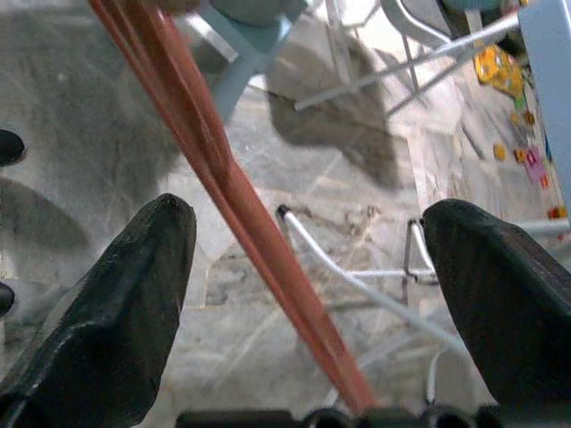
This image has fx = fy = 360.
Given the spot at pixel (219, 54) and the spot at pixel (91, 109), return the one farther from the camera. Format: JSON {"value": "spot at pixel (219, 54)"}
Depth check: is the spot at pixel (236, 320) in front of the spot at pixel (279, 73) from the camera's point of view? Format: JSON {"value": true}
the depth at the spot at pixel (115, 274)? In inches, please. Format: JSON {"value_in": 2.5}
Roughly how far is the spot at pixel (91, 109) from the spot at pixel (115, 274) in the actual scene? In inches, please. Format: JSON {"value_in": 34.2}
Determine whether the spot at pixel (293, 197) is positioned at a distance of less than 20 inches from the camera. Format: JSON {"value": false}
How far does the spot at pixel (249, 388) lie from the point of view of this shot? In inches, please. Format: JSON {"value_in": 33.7}
